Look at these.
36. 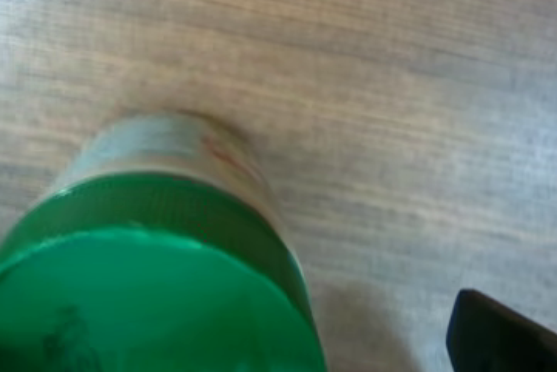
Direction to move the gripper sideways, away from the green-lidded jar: right.
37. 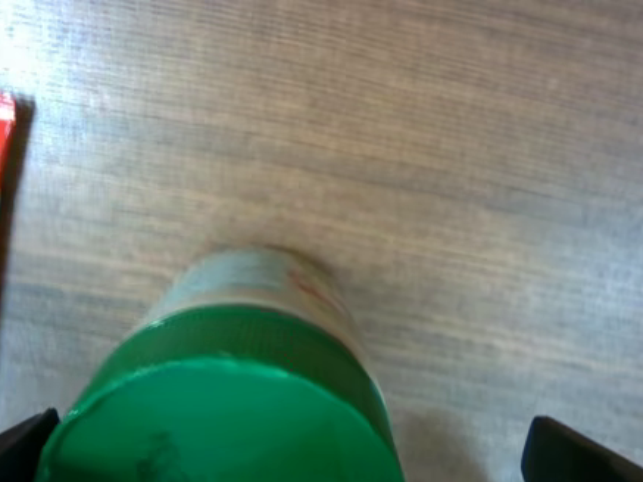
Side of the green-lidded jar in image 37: left.
